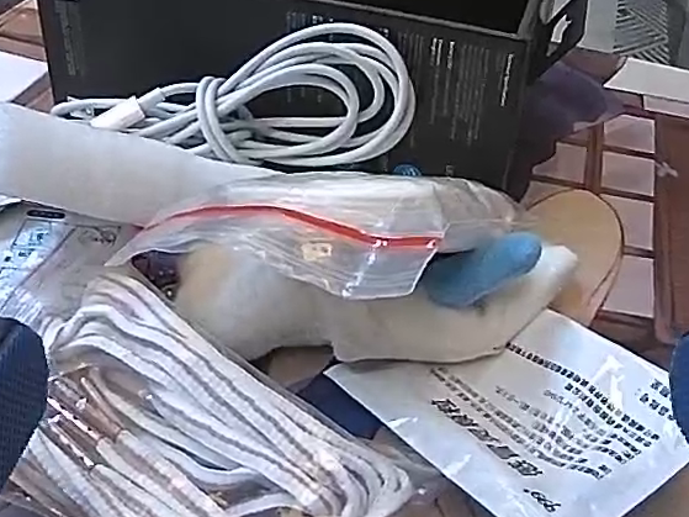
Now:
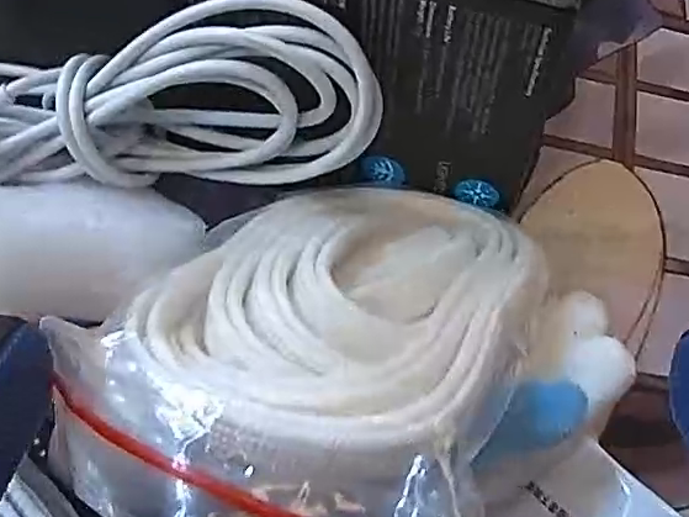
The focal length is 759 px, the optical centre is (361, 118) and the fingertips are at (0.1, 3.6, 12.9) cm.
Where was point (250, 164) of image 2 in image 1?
[319, 152]
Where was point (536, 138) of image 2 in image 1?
[523, 164]
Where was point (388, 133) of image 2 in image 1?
[413, 137]
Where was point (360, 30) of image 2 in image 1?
[400, 56]
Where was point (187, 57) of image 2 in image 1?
[289, 69]
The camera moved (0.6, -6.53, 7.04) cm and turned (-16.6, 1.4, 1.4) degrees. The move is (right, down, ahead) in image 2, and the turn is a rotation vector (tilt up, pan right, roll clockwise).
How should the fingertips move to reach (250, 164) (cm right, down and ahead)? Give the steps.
Same point in image 1: (319, 152)
Lens distortion: small
Without the rotation = (319, 152) rotated by (16.6, -1.4, -1.4) degrees = (297, -71)
Parallax in y = -71 - 164 = -235 px
Pixels from centre = -71 - 118 = -189 px
Depth = (focal length * move down - pixels from centre * move ahead) / parallax = (759 * (-6.53) - (-189) * 7.04) / (-235) = (-4956.27 - (-1330.56)) / (-235) = -3625.71 / (-235) = 15.4 cm
Right of the camera = (x - centre x) * depth / focal length = (250 - 361) * 15.4 / 759 = -2.3 cm
Down from the camera = (y - centre y) * depth / focal length = (164 - 118) * 15.4 / 759 = 0.9 cm
Offset = (right, down, depth) - fingertips = (-2.3, 0.9, 15.4) - (0.1, 3.6, 12.9) = (-2.4, -2.7, 2.5) cm
If I closed now, would that point be between the fingertips? no
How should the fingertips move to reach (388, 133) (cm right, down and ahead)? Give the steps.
Same point in image 1: (413, 137)
Lens distortion: small
Without the rotation = (413, 137) rotated by (16.6, -1.4, -1.4) degrees = (393, -89)
Parallax in y = -89 - 133 = -222 px
Pixels from centre = -89 - 118 = -207 px
Depth = (focal length * move down - pixels from centre * move ahead) / parallax = (759 * (-6.53) - (-207) * 7.04) / (-222) = (-4956.27 - (-1457.28)) / (-222) = -3498.99 / (-222) = 15.8 cm
Right of the camera = (x - centre x) * depth / focal length = (388 - 361) * 15.8 / 759 = 0.6 cm
Down from the camera = (y - centre y) * depth / focal length = (133 - 118) * 15.8 / 759 = 0.3 cm
Offset = (right, down, depth) - fingertips = (0.6, 0.3, 15.8) - (0.1, 3.6, 12.9) = (0.5, -3.3, 2.9) cm
If I closed now, would that point be between the fingertips? no
